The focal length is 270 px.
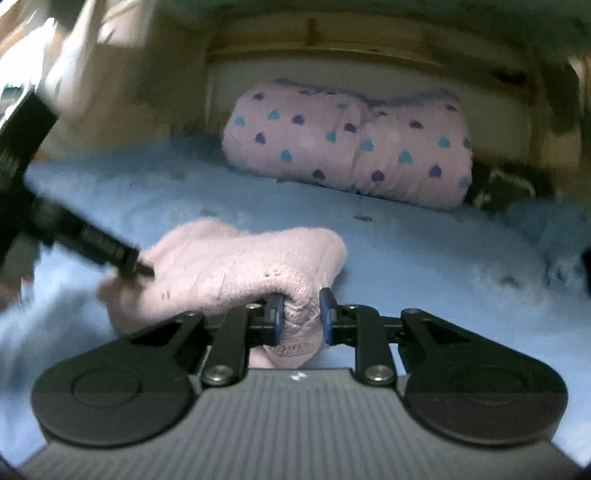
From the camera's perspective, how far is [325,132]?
0.829 meters

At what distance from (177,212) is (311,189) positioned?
45.8 cm

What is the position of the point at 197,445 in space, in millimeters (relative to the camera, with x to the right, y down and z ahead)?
(-18, 38, 34)

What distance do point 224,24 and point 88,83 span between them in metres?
0.960

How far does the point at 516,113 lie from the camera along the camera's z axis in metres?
1.022

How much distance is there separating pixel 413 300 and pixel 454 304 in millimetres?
61

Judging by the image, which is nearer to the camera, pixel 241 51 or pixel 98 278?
pixel 98 278

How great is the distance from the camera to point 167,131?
1319mm

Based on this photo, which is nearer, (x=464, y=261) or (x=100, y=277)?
(x=100, y=277)

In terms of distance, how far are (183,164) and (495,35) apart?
1.647 metres

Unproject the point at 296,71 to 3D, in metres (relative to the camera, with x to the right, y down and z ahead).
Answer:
(-0.015, -0.857, 1.332)

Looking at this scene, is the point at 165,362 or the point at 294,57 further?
the point at 294,57

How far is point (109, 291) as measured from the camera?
180 mm

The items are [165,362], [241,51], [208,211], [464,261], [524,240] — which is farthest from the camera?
[241,51]

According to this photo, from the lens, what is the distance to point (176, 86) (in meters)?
1.244

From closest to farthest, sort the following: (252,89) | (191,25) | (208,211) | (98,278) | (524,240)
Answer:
(98,278)
(208,211)
(524,240)
(252,89)
(191,25)

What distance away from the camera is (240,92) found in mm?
1471

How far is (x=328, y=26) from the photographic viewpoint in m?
1.166

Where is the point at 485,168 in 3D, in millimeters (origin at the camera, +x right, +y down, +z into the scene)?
(865, -278, 1040)

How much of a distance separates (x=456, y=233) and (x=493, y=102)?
3.313 feet

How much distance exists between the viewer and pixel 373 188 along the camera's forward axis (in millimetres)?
839

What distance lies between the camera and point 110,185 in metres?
0.641

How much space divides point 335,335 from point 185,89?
161.9 cm
